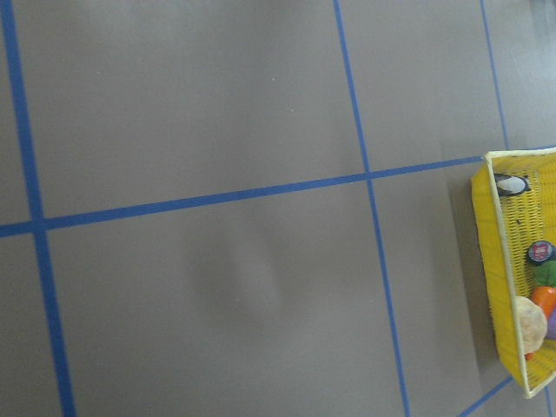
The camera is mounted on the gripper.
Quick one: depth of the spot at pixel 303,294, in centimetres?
approx. 49.7cm
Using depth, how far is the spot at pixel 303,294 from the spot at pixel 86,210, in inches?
approx. 10.5in
